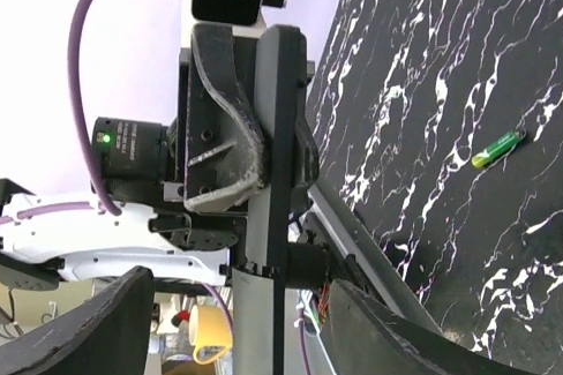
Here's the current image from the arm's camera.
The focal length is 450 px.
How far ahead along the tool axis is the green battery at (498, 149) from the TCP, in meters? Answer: 0.192 m
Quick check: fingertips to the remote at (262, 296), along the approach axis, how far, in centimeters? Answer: 1.6 cm
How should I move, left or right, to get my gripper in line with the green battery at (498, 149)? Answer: right
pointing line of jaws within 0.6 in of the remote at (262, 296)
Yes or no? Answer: no
